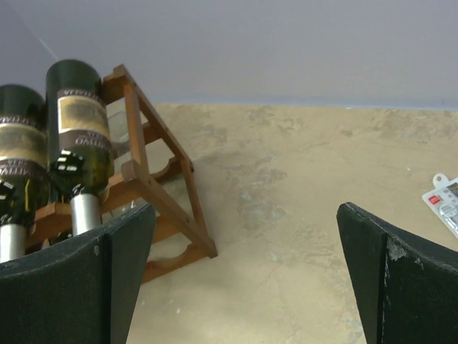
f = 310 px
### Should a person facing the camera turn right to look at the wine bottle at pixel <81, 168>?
Yes.

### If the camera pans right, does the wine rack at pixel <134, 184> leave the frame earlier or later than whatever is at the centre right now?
Earlier.

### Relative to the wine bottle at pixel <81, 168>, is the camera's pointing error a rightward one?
Yes.

